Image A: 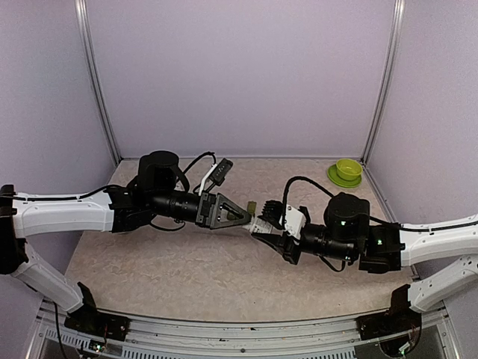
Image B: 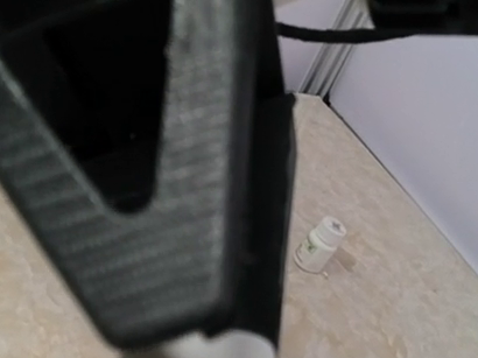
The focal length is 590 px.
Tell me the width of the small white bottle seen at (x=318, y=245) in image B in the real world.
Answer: 0.028 metres
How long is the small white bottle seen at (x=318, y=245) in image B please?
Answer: 0.056 metres
